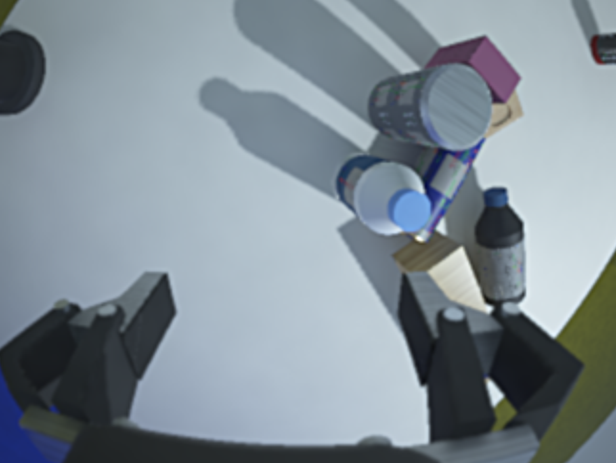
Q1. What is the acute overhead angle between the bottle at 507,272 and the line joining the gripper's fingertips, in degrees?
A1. 73

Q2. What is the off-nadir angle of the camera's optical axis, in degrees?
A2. 21

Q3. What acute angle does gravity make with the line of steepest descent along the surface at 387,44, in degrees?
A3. 90

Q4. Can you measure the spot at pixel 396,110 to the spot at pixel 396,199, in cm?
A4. 8

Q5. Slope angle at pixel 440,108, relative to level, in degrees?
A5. 0

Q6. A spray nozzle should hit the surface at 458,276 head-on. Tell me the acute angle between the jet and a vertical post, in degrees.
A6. 0

